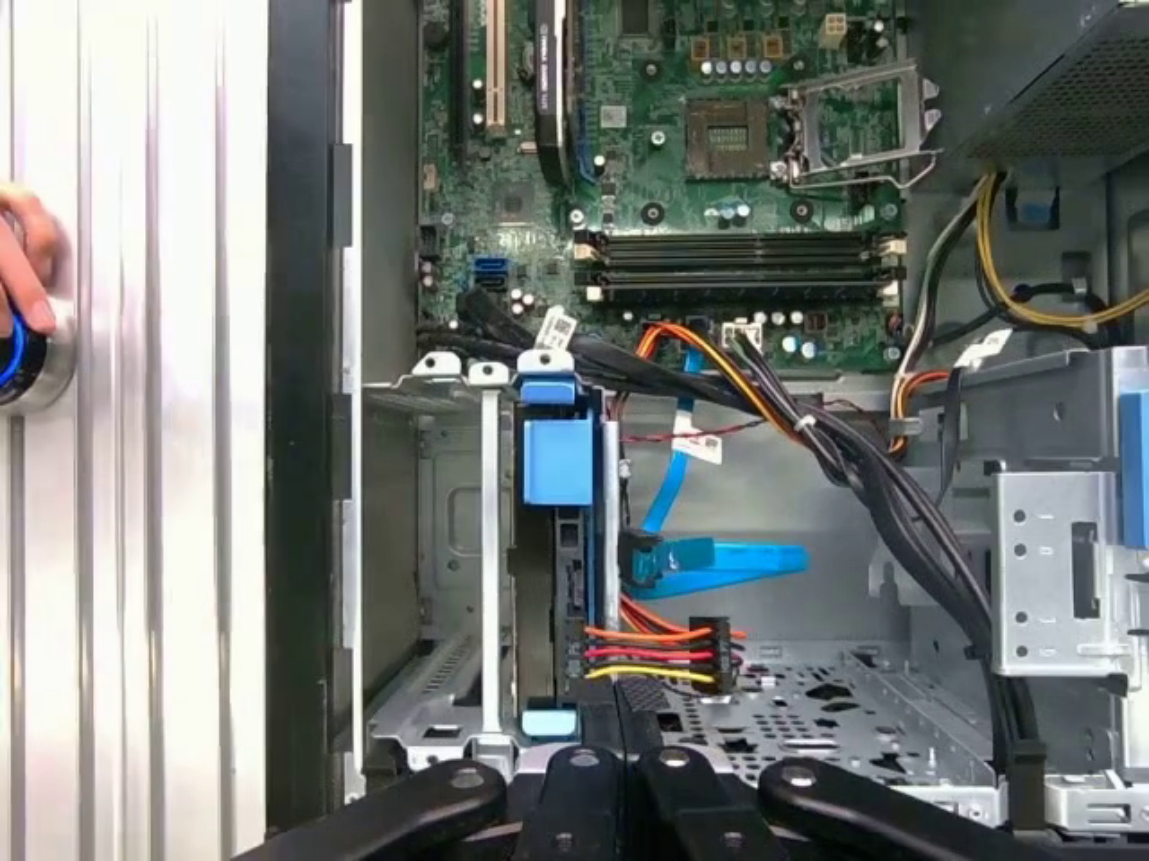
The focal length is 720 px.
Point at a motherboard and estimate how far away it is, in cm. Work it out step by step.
Position in the image: (640, 162)
Endpoints: (420, 181), (903, 187)
Apparent size = √((903 − 420)² + (187 − 181)²) = 483 px
Real size ≈ 24.2 cm
Distance = focal length × real size / apparent size = 720 × 24.2 / 483 = 36.1 cm
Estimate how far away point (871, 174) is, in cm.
34.8
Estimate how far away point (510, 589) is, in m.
0.227
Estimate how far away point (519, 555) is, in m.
0.224
